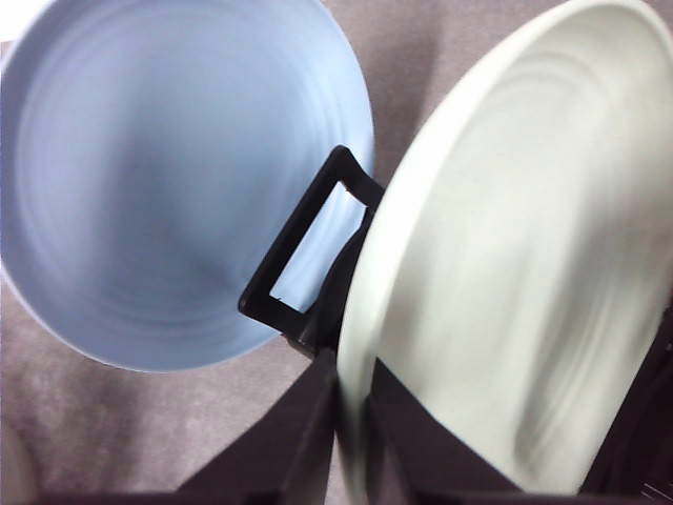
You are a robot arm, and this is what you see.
How much extra distance from the camera does point <558, 416> have compared with point <376, 256>? Answer in a sentence.
Point <558, 416> is 103 mm farther back.
If you measured straight from point <580, 418> to point <586, 107> with a ruler, what would you get? Answer in a sentence.
The distance is about 130 mm.
What's the range from the camera to point <298, 121>? Tell me briefly.
Around 279 mm.
i need the depth for point <580, 418>
Tell me briefly.
Approximately 205 mm.
Find the distance between point <504, 478> and the camera. Tell me briefly.
Looks like 71 mm.
